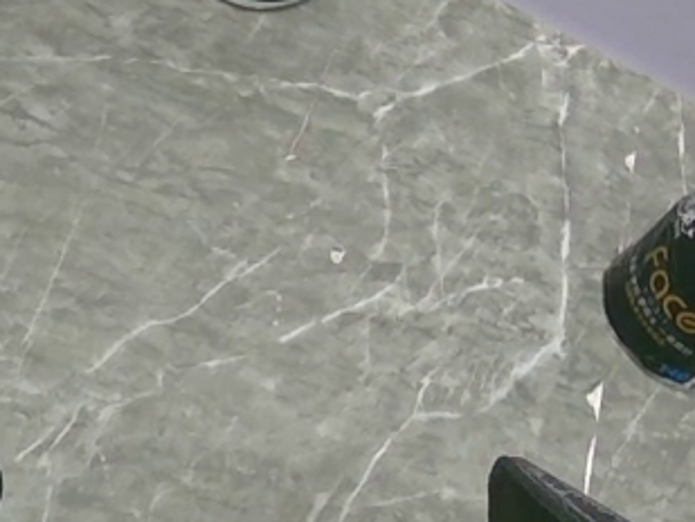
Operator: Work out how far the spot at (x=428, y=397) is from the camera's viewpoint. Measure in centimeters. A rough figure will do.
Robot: 49 centimeters
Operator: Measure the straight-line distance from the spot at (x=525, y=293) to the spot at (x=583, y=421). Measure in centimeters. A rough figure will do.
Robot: 8 centimeters
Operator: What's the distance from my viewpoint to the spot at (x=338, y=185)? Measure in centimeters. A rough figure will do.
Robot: 54 centimeters
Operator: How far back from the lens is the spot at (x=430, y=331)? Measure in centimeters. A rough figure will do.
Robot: 51 centimeters
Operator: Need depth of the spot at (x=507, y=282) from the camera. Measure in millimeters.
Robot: 548 millimeters
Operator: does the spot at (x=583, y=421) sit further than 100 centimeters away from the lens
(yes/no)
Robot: no
